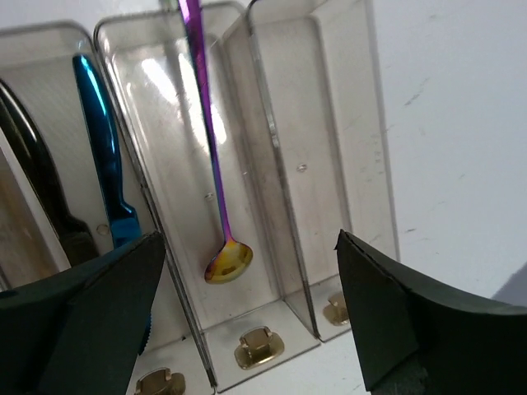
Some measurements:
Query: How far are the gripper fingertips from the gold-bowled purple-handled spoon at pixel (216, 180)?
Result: Something like 9.9 cm.
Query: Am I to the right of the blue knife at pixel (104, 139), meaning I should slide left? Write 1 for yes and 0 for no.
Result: 1
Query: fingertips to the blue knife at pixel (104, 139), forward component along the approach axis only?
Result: 8.4 cm from the fingertips.
